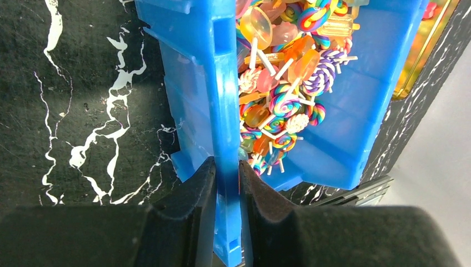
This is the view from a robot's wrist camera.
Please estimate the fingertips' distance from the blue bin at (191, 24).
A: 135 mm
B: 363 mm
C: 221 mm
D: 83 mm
D
